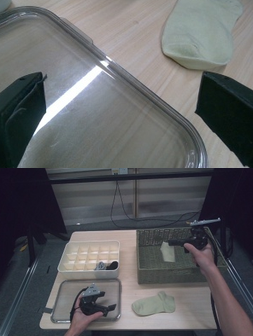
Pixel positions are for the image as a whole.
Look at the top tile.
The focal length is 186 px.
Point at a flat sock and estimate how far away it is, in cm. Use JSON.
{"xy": [201, 26], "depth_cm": 22.3}
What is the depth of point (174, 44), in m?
0.197
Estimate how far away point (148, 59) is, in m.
0.178
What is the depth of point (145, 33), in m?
0.197
